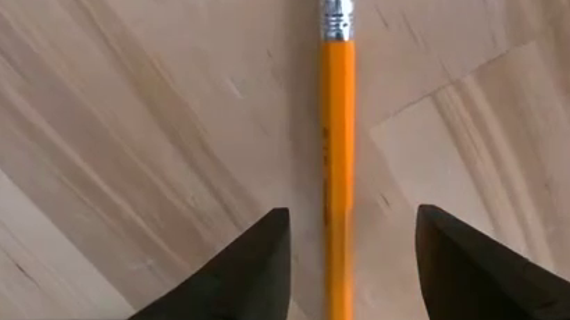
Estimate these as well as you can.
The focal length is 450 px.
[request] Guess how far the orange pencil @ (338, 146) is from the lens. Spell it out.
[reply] Eleven centimetres
